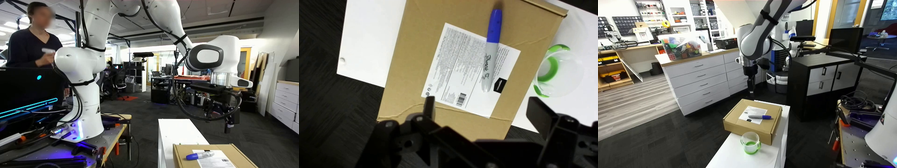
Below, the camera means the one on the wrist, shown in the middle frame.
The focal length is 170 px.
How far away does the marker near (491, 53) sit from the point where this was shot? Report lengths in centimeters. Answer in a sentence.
Seen from the camera, the marker near (491, 53) lies at a depth of 28.0 centimeters.
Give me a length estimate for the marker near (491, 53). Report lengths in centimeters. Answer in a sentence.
The actual length of the marker near (491, 53) is close to 13.6 centimeters.
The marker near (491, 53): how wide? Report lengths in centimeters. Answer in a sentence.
The width across the marker near (491, 53) works out to 1.9 centimeters.
